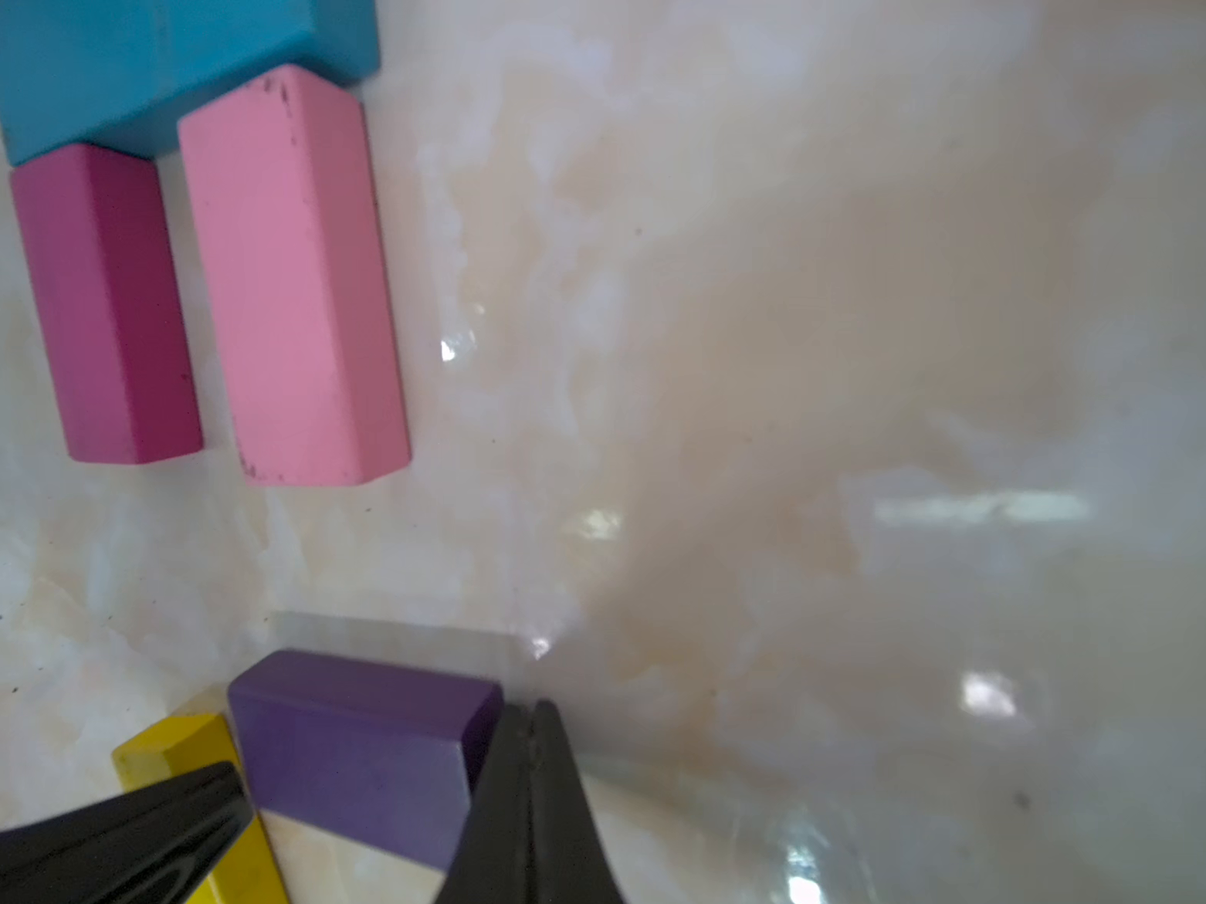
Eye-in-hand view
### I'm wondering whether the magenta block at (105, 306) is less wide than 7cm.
yes

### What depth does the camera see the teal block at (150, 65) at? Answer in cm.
8.9

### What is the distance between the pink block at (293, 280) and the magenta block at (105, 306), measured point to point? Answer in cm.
5.5

